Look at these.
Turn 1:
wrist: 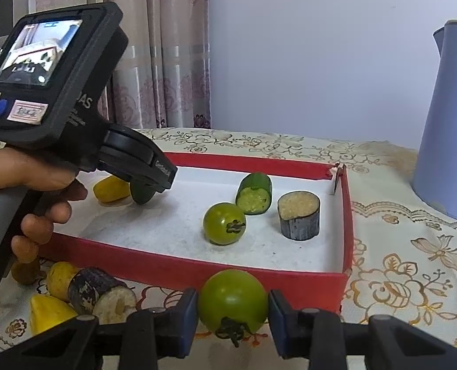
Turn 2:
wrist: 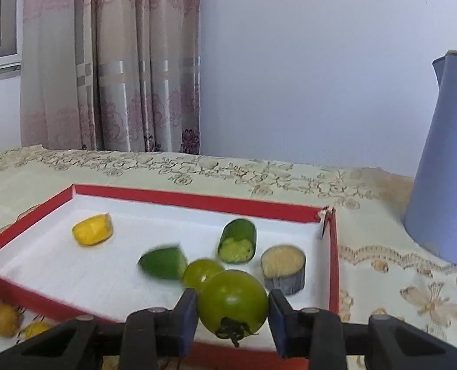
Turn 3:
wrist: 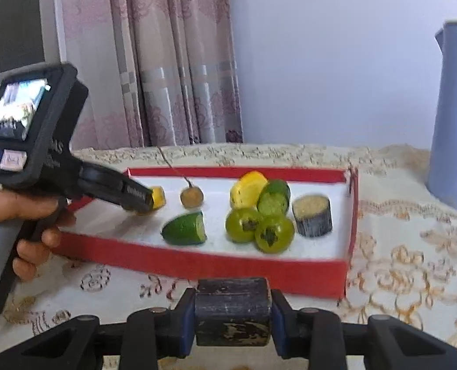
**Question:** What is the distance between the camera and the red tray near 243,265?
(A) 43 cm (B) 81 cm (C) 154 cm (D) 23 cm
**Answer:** (D)

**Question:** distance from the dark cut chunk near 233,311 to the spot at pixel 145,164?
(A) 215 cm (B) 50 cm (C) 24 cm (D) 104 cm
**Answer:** (B)

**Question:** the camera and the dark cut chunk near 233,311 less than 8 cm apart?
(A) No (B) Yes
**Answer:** (A)

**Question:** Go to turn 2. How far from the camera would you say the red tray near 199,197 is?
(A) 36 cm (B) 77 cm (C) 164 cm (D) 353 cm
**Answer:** (A)

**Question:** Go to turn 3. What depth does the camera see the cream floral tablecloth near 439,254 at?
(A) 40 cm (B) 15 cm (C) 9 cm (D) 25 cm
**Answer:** (D)

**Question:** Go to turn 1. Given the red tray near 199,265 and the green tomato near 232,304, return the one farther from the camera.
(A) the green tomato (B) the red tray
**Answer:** (B)

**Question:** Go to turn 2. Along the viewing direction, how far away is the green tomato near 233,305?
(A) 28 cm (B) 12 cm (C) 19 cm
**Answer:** (B)

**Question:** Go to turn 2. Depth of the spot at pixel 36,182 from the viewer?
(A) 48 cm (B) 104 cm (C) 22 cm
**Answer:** (A)

